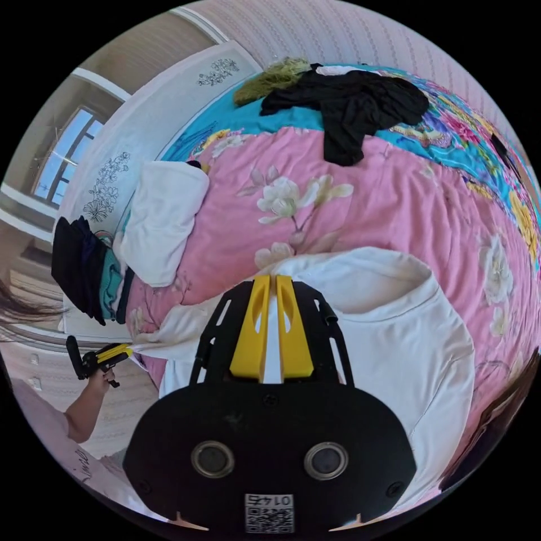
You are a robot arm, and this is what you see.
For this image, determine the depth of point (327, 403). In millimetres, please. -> 43 millimetres or so.
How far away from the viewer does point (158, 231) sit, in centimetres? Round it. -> 30 centimetres or so.
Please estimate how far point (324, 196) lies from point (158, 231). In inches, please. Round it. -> I get 14 inches.
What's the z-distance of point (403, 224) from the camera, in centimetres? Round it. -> Depth: 17 centimetres.
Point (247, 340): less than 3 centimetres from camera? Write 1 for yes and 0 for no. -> 0
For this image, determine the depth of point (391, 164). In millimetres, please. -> About 195 millimetres from the camera.
